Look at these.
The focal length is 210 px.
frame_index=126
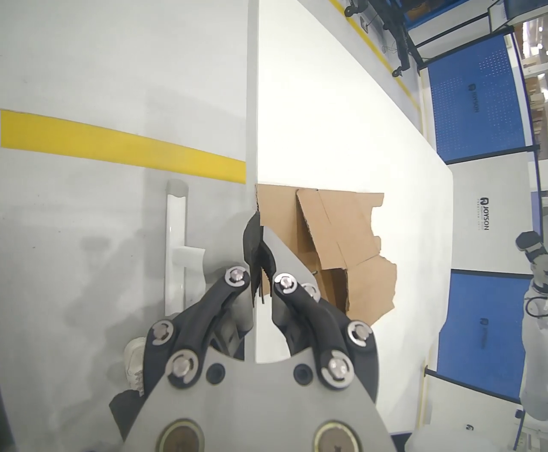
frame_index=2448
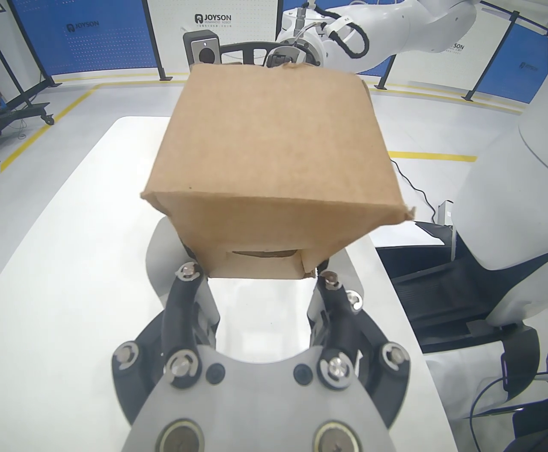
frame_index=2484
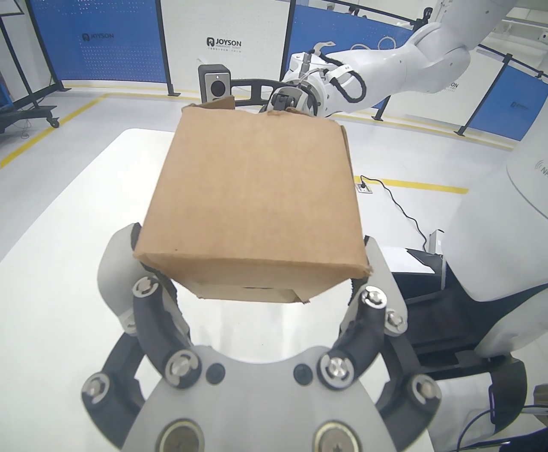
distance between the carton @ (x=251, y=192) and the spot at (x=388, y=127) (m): 3.51
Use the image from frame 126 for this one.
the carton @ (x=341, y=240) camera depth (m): 0.18
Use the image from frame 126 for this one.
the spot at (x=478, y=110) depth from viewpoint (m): 2.33
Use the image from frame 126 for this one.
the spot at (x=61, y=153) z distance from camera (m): 0.52
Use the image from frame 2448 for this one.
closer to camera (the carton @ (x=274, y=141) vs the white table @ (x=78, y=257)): carton
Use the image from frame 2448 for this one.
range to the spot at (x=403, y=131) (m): 1.98
